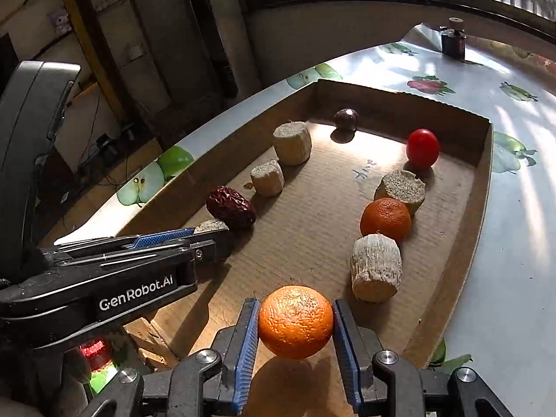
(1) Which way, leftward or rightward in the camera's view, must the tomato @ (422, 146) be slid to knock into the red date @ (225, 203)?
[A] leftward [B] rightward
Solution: [A]
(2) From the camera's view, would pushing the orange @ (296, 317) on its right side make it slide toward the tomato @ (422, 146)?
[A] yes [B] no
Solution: [B]
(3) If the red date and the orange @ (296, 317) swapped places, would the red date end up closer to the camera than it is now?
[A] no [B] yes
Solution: [B]
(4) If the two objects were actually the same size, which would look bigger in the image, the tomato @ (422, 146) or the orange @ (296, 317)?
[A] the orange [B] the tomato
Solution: [A]
